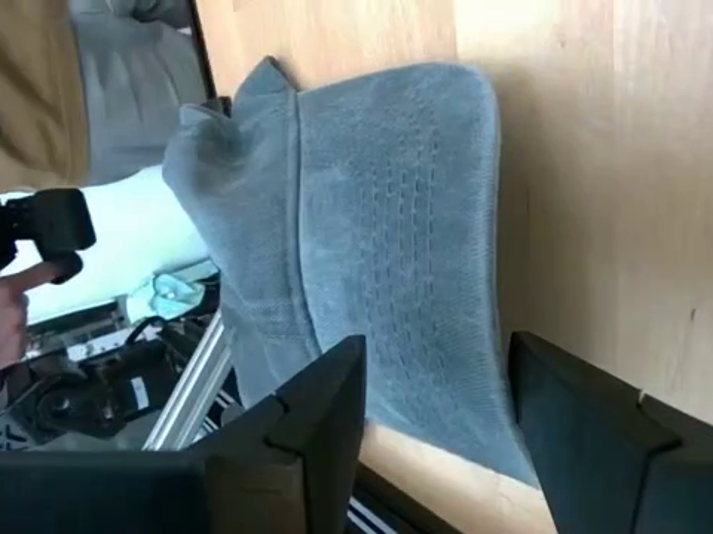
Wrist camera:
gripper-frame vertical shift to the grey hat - up by 29 millimeters
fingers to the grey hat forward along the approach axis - 49 millimeters
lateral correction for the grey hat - left by 28 millimeters
